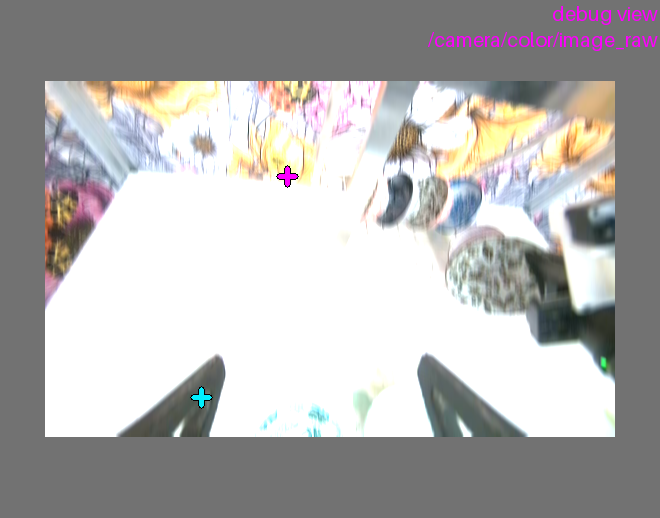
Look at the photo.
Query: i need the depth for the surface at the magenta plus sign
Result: 54.6 centimeters
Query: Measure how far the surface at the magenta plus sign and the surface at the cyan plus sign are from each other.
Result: 53.4 centimeters
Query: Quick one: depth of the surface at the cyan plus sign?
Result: 7.5 centimeters
